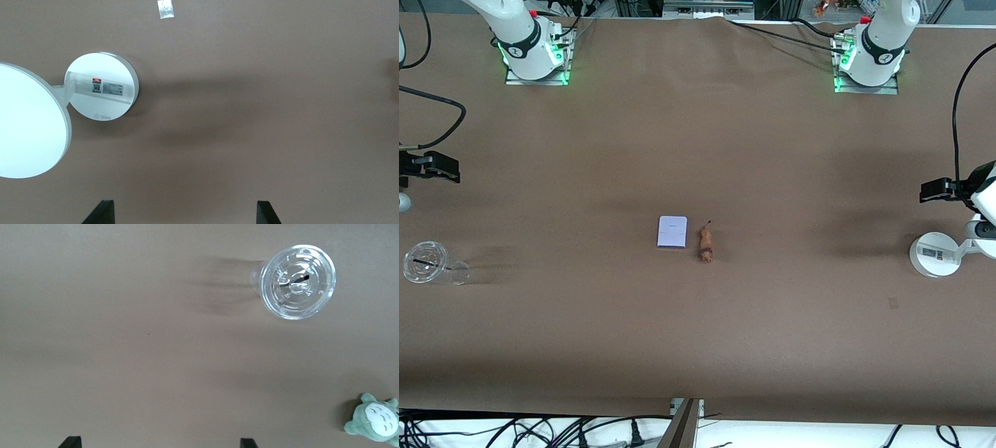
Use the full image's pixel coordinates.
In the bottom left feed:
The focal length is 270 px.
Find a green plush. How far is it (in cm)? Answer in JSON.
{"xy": [376, 419], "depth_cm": 50.6}
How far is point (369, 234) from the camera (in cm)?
46.6
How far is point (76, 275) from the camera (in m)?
0.49
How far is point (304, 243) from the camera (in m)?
0.47
